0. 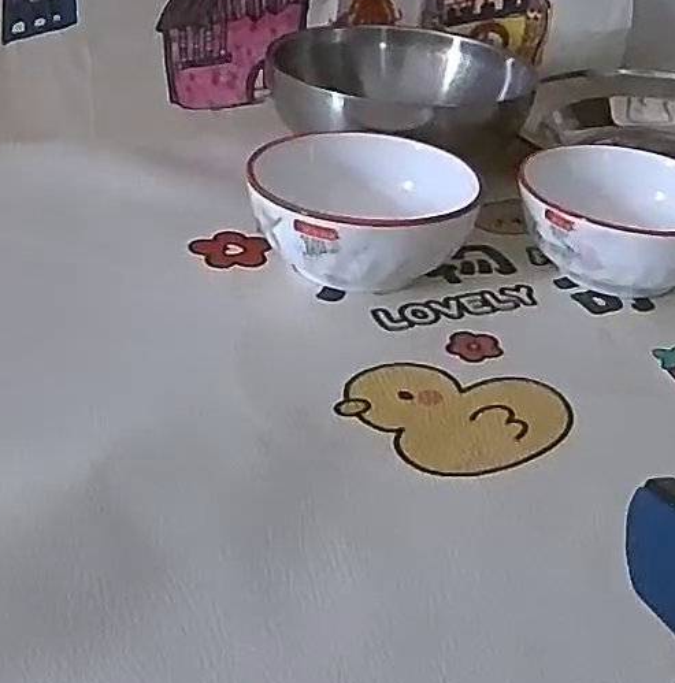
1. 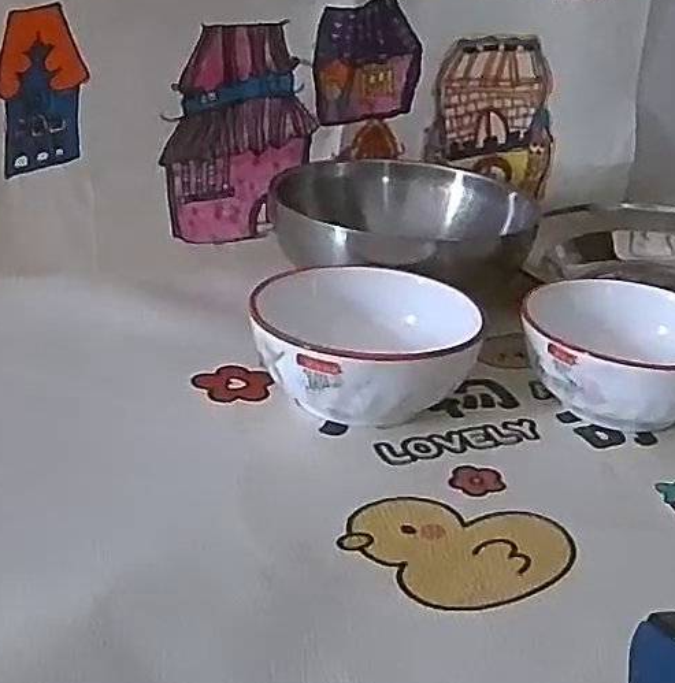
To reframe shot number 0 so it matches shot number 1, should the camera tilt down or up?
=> up
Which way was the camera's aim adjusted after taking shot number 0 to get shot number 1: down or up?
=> up
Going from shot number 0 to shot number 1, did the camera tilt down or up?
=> up
